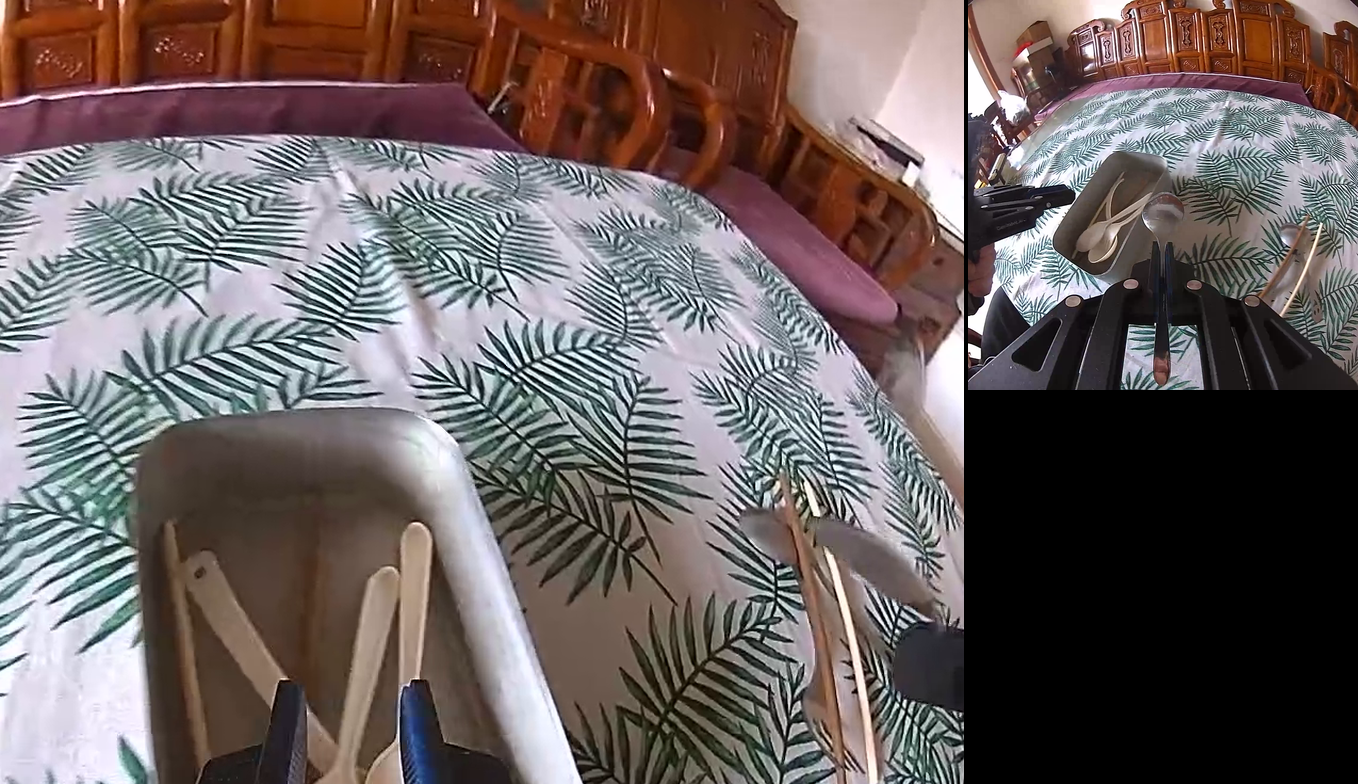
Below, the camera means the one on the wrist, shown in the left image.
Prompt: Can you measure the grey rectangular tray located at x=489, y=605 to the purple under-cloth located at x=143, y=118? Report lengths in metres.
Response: ~0.932 metres

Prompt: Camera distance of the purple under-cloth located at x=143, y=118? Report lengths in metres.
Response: ~0.837 metres

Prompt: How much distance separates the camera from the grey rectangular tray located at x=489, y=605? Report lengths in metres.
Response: ~0.224 metres

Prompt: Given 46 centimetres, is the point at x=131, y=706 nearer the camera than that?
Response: yes

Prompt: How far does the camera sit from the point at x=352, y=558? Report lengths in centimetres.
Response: ~26.1 centimetres

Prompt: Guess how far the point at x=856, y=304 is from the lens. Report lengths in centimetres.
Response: ~113.1 centimetres

